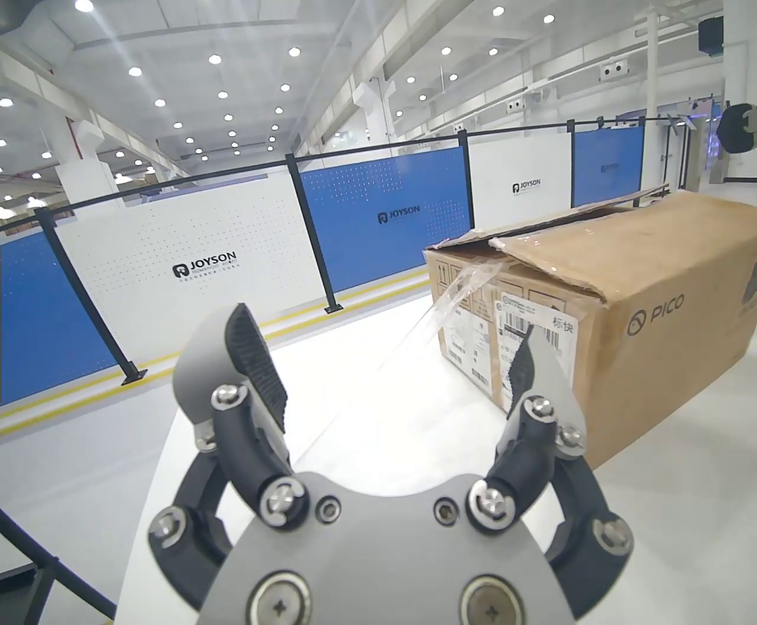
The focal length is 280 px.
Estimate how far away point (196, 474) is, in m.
0.075
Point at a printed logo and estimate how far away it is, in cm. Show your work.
Pixel: (201, 267)
Opposite edges: (173, 274), (236, 259)
Size in pixels = √((236 − 173)² + (274 − 259)²) = 65 px
Actual size ≈ 41.6 cm
Depth = focal length × actual size / size in pixels = 280 × 41.6 / 65 = 179.2 cm
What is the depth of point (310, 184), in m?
2.036
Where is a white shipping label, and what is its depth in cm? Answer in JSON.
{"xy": [513, 311], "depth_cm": 24.1}
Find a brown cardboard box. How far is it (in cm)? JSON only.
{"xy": [645, 300], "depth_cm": 16.7}
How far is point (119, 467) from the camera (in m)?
1.173
